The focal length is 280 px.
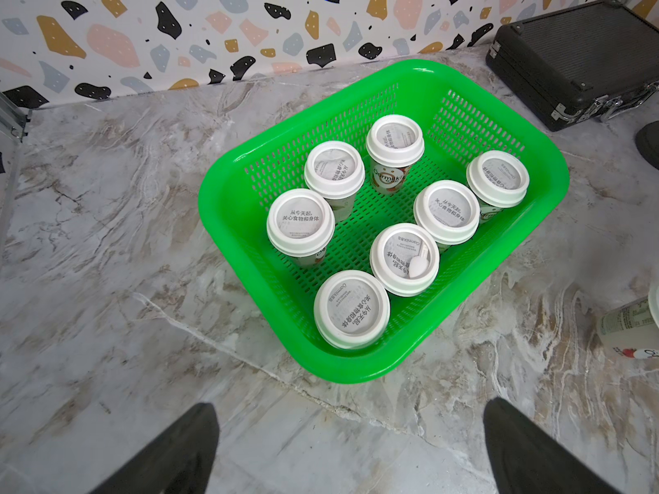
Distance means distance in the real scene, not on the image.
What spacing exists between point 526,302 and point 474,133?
8.83 inches

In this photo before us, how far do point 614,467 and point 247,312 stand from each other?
421 mm

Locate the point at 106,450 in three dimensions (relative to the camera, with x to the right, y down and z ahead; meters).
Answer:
(-0.215, 0.185, 0.278)

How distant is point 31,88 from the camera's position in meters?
0.48

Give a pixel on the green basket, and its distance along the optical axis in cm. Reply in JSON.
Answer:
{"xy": [408, 68], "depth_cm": 38.2}

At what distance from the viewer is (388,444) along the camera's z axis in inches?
10.70

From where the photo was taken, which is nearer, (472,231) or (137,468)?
(137,468)

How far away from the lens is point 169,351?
0.32 metres

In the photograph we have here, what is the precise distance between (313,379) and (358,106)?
0.32m

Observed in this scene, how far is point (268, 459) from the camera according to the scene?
270 millimetres

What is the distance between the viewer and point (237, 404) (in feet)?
0.96

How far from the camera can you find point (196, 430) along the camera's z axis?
8.4cm

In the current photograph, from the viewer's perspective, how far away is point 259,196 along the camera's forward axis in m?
0.35

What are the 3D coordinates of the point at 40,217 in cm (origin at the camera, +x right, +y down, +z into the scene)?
(-37.6, -3.5, 39.4)

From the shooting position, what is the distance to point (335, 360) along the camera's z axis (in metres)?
0.22

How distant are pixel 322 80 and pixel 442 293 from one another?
1.437 ft

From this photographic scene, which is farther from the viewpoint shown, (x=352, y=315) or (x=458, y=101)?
(x=458, y=101)

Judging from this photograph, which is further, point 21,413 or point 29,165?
point 29,165
